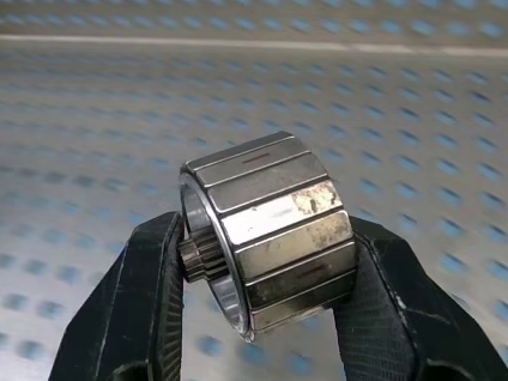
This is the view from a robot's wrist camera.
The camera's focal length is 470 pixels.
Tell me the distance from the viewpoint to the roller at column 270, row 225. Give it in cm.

Its depth is about 8.0 centimetres.

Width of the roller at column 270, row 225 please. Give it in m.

roughly 0.031 metres

